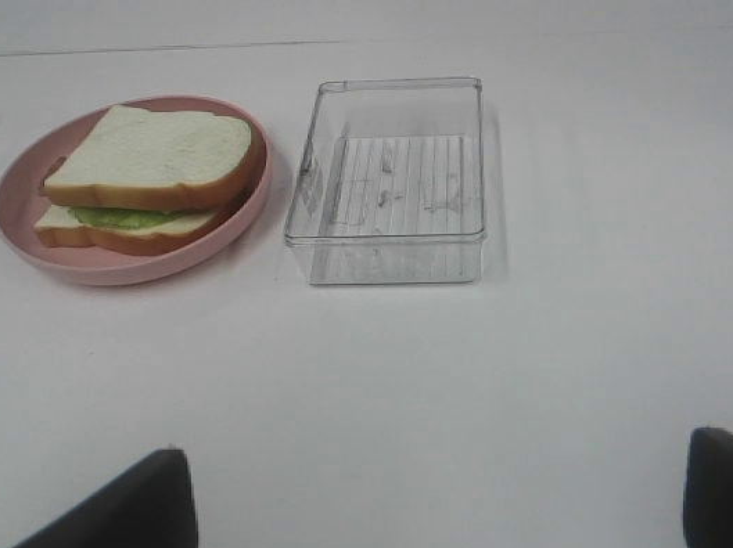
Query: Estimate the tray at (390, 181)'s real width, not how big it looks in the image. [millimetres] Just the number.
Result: 147
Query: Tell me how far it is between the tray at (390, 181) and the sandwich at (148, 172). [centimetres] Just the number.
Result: 17.7
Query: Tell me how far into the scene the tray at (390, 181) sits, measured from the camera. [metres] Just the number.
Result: 0.553
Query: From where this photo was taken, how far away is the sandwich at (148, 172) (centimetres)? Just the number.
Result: 48.8
